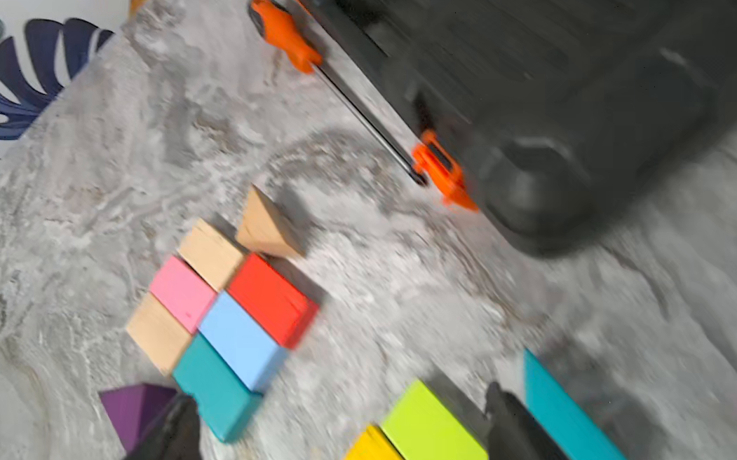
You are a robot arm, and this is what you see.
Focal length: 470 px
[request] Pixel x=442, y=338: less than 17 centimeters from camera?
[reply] no
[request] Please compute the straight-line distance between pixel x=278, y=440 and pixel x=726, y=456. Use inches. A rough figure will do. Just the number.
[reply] 8
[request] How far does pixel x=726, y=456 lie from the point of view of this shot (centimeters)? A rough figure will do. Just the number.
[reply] 21
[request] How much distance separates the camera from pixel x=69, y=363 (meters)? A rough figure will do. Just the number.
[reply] 0.37
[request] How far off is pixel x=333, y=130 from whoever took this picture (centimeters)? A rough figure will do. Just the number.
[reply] 35
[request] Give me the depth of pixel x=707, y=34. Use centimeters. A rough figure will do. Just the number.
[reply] 19
